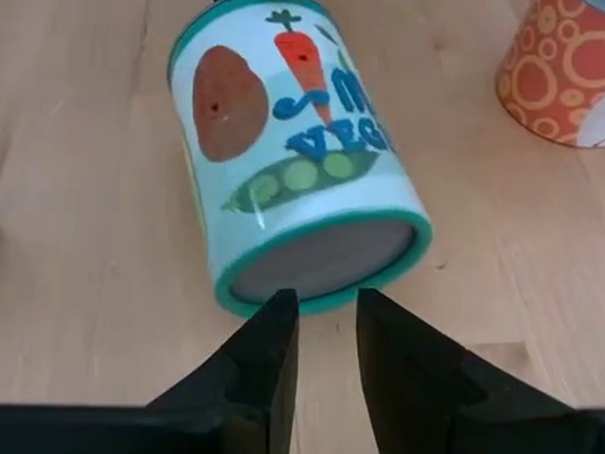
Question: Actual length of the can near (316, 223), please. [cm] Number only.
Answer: 9.8

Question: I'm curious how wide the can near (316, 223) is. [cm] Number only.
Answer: 5.4

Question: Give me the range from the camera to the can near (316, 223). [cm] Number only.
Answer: 10.8

